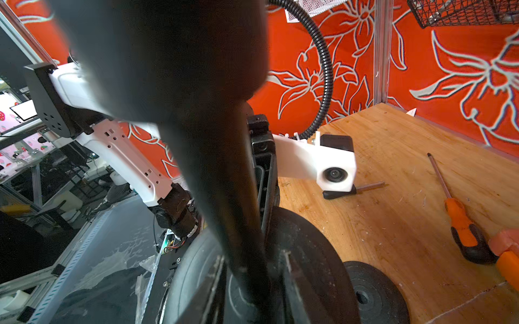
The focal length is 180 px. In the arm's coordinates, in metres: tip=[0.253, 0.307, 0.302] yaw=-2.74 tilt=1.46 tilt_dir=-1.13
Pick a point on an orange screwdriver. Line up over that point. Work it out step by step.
Orange screwdriver: at (460, 219)
Spot straight below the gripper: below the picture
Offset right in the picture: about 0.283 m
Offset up in the picture: about 0.156 m
Picture right, in the arm's axes = (cos(yaw), sin(yaw)) = (cos(-2.74), sin(-2.74)) = (-0.920, -0.391)
Picture up, in the arm's axes = (-sin(yaw), cos(yaw)) = (0.391, -0.920)
Move = offset right * picture right + offset up * picture up = 0.283 * (-0.920, -0.391) + 0.156 * (0.391, -0.920) = (-0.199, -0.254) m
New position = tip + move = (0.253, 0.307) + (-0.199, -0.254) = (0.054, 0.053) m
Length of the move = sqrt((-0.199)^2 + (-0.254)^2) = 0.323 m
Lined up before moving (within 0.02 m)? 0.323 >= 0.02, so no
